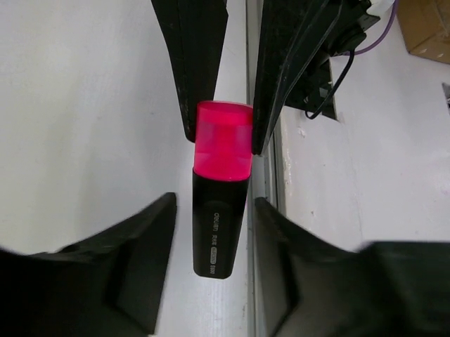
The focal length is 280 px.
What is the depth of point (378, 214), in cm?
47.1
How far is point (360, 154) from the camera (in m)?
0.49
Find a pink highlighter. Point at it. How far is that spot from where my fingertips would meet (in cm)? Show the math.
Where the fingertips would meet: pixel (213, 201), depth: about 14.9 cm
Pink highlighter: pixel (222, 161), depth: about 12.1 cm
Forward = object depth - fingertip depth = 12.1 - 14.9 = -2.8 cm
Right of the fingertips: about 0.5 cm
Down from the fingertips: about -2.1 cm
Straight-line distance = sqrt(forward^2 + right^2 + down^2) = sqrt((-2.8)^2 + 0.5^2 + (-2.1)^2) = 3.5 cm
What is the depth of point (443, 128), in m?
0.64
